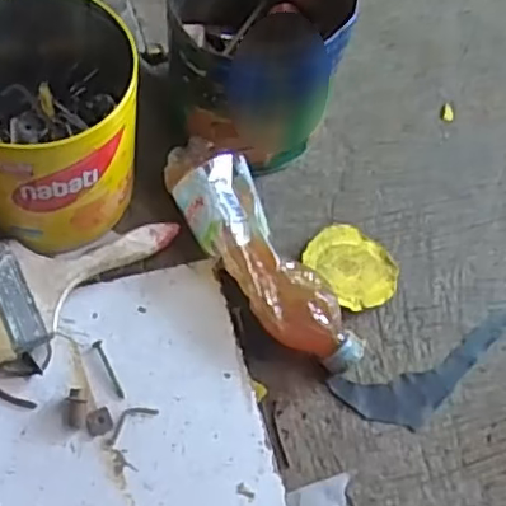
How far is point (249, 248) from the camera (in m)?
0.580
